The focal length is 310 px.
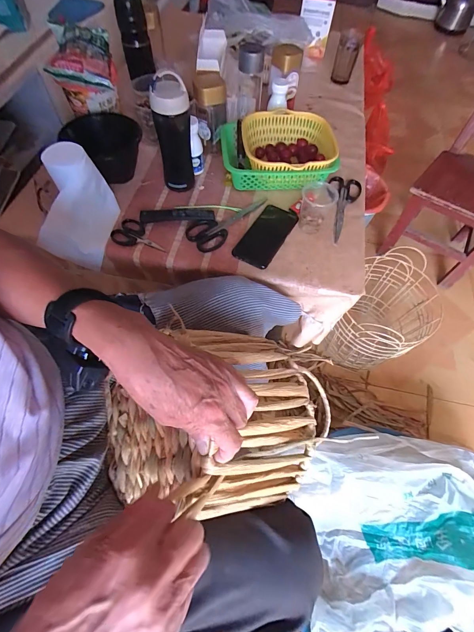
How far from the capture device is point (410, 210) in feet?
3.159

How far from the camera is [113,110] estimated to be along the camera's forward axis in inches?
28.62

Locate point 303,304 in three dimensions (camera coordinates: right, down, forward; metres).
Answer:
(0.139, -0.024, 0.636)

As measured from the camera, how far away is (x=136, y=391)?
0.264 metres

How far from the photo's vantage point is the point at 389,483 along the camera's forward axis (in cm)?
57.4

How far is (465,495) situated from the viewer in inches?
23.01

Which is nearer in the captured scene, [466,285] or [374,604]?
[374,604]

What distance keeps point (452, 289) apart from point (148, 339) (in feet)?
3.852

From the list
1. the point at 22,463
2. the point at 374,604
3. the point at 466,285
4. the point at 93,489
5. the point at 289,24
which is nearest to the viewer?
the point at 22,463

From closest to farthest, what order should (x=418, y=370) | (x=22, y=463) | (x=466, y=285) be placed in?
(x=22, y=463) → (x=418, y=370) → (x=466, y=285)

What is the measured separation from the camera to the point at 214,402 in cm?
27.6

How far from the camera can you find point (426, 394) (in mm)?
920

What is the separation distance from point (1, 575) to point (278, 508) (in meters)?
0.305

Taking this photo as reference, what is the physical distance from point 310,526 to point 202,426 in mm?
250

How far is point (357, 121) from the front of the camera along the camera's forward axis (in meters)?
0.828

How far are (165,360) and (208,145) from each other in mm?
655

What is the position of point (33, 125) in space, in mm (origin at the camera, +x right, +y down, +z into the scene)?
(-540, -504, 828)

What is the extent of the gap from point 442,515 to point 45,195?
1.030 m

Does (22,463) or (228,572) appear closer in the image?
(22,463)

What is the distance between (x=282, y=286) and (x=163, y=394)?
1.219ft

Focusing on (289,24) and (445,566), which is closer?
(445,566)

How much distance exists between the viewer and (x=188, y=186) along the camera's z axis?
2.243ft

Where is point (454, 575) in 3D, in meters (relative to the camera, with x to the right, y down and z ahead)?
(0.404, 0.482, 0.554)
